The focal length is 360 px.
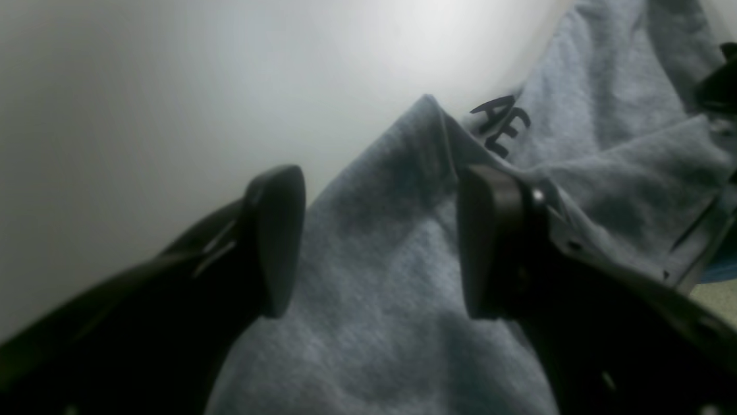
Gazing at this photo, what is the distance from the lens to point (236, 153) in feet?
0.67

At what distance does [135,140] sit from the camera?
7.96 inches

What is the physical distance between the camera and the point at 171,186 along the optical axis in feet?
0.65

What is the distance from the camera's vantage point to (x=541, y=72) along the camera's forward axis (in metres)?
0.23

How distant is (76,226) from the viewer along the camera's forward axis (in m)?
0.19

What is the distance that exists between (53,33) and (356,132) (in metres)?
0.18

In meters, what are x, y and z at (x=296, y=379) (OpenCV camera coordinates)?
(-0.035, 0.083, 0.175)

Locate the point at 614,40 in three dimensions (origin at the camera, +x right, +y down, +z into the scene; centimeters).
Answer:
(16.9, -11.5, 23.4)

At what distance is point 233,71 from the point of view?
21.5 cm

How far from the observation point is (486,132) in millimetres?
215

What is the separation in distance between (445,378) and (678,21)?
11.49 inches

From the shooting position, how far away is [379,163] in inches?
7.34

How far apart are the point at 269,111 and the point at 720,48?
1.026 ft

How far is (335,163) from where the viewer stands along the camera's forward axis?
0.21 metres

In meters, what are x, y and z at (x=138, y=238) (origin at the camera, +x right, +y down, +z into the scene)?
(-0.118, 0.016, 0.191)

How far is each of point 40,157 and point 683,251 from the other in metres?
0.38

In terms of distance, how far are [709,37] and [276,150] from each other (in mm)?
308

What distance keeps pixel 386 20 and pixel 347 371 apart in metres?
0.21
